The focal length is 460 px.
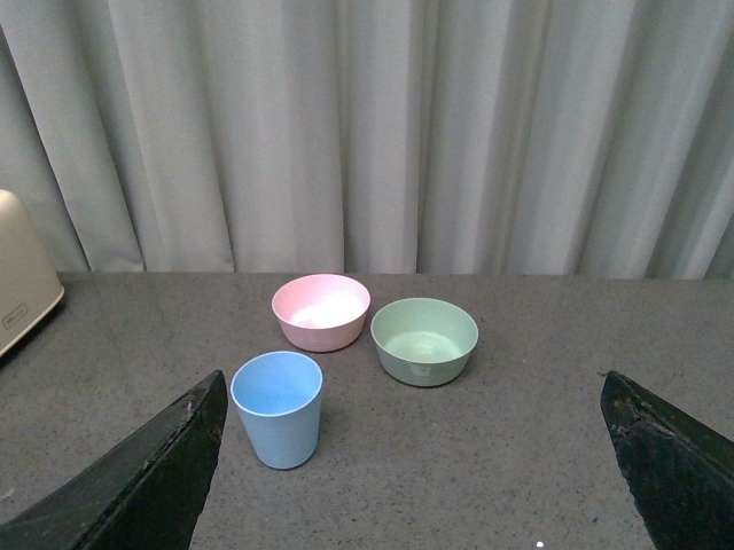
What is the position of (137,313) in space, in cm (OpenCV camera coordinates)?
(-31.4, 4.5, 61.8)

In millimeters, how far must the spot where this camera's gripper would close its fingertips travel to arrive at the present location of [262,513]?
331

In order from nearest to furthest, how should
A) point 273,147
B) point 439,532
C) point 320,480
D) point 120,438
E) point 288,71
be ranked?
point 439,532
point 320,480
point 120,438
point 288,71
point 273,147

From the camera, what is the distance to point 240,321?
0.604m

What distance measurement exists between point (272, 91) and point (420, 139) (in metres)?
0.204

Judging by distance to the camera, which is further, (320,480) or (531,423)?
(531,423)

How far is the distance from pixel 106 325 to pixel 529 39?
66.4cm

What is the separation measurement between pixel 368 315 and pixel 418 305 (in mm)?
82

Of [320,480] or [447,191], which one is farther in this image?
[447,191]

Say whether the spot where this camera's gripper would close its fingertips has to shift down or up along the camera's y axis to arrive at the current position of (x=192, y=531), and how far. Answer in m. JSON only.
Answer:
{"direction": "down", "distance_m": 0.025}

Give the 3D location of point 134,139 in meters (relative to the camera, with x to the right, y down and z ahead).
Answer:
(-0.317, -0.193, 0.617)

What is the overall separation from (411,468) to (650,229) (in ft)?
1.740

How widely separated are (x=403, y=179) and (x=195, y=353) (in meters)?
0.356

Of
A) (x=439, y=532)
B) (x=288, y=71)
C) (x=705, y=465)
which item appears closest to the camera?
(x=705, y=465)

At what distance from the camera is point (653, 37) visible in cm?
57.6

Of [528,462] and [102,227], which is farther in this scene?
[102,227]

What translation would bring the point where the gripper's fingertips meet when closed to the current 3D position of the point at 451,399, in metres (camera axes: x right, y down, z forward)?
(0.080, 0.103, 0.381)

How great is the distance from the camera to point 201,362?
532mm

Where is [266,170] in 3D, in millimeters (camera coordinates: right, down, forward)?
(-141, -154, 635)

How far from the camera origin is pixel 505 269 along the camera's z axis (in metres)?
0.771

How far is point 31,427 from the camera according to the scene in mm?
449

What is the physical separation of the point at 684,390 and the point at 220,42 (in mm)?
672

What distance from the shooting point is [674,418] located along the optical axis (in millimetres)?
81

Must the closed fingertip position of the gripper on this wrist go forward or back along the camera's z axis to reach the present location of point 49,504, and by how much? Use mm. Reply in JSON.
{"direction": "back", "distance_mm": 38}

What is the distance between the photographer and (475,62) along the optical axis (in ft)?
1.910

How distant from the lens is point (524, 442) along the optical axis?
431 mm

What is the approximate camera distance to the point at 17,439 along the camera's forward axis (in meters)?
0.437
